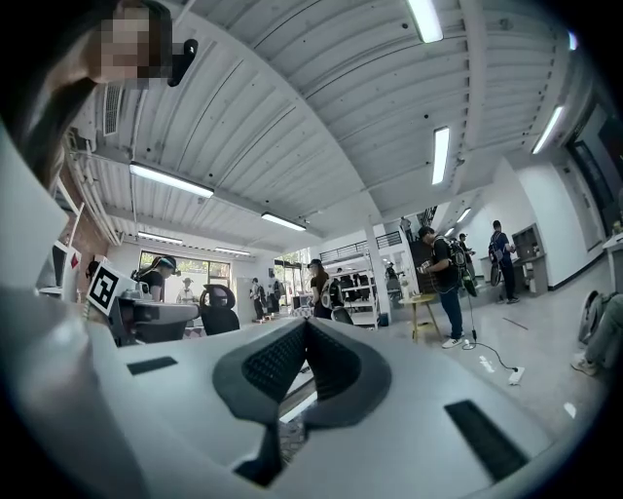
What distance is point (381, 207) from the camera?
11.303 ft

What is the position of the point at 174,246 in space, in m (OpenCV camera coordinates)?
(-4.517, -0.005, 3.858)

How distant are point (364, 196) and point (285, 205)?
1.645m

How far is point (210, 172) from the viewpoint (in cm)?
187.2

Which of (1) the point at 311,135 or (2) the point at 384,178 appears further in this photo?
(2) the point at 384,178

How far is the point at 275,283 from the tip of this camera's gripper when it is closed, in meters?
4.707

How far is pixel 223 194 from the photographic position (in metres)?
2.277

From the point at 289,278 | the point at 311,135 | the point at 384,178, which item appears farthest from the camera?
the point at 289,278

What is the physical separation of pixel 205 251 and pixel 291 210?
11.940 ft

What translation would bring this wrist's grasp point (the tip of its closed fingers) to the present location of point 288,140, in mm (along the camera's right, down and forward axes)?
(-276, -1408, 1536)

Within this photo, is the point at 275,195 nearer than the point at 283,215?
Yes

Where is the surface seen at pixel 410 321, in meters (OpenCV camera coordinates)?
(2.264, 1.702, 2.754)

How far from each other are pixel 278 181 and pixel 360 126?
1507mm

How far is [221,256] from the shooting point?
4701mm

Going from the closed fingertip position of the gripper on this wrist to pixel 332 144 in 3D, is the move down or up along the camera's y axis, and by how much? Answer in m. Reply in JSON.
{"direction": "up", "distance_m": 1.288}

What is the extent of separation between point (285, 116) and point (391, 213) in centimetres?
335.0

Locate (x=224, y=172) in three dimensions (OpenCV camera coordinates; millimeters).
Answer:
(-1341, -1140, 1958)

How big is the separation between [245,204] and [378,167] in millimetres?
2484

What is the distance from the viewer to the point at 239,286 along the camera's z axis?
467.9 centimetres

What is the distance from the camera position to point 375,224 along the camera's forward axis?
3.824 m

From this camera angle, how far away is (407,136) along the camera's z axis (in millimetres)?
1567

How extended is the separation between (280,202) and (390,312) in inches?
143.70

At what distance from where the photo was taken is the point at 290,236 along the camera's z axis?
450.7cm

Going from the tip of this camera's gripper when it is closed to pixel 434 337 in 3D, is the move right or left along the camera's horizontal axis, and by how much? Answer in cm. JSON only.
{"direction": "right", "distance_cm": 192.7}

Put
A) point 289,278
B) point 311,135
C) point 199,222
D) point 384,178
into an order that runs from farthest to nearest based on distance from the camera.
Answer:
point 289,278 → point 199,222 → point 384,178 → point 311,135

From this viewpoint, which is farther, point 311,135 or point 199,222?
point 199,222

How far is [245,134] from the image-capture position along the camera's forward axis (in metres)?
1.447
